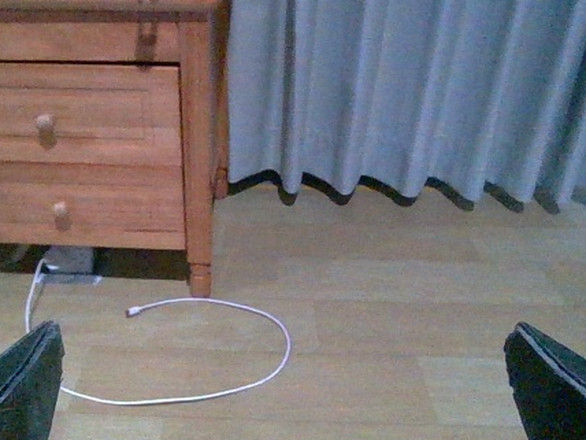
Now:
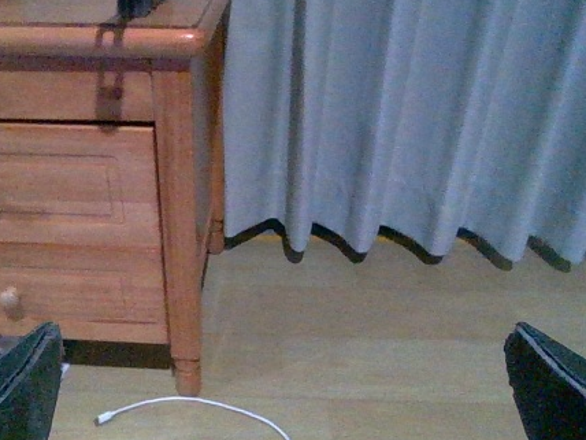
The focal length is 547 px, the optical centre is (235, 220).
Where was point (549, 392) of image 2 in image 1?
on the gripper
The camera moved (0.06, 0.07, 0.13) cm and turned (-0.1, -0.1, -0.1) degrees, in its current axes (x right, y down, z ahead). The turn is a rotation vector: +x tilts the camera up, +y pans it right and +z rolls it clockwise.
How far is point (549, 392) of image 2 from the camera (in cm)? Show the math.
In image 1: it moves with the camera, so can't triangulate
Depth ~ 8.8 cm
